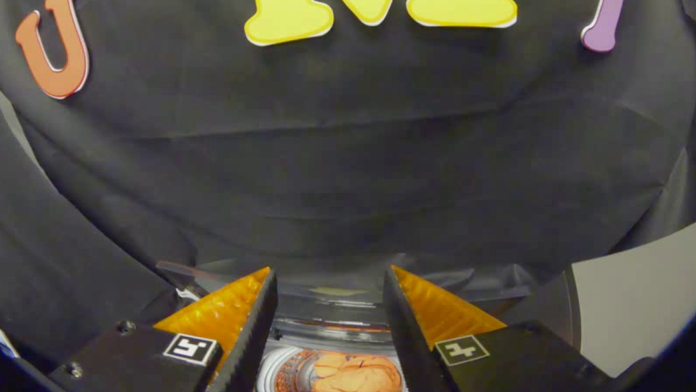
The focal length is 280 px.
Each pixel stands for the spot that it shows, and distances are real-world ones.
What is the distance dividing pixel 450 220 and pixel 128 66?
0.822 metres

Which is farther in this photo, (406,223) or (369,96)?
(406,223)

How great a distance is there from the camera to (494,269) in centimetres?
98.1

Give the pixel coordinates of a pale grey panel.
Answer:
(642, 298)

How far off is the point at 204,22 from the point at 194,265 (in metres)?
1.063

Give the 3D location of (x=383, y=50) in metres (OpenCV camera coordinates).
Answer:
(0.050, -0.222, 0.328)

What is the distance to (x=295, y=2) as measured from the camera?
0.262 m

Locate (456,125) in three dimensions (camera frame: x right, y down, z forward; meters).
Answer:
(0.188, -0.134, 0.443)

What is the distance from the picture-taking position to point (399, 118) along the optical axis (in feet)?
1.413

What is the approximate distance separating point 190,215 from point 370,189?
0.511 metres

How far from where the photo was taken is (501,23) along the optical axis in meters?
0.267

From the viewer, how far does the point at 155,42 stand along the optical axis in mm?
295

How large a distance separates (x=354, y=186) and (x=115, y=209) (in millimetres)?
754

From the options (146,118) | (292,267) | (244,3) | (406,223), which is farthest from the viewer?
(292,267)

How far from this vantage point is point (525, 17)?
0.850 feet

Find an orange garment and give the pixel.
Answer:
(353,381)

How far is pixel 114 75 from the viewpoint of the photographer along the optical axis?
33.2cm

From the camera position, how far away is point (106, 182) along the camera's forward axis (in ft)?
1.925

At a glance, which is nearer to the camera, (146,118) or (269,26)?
(269,26)
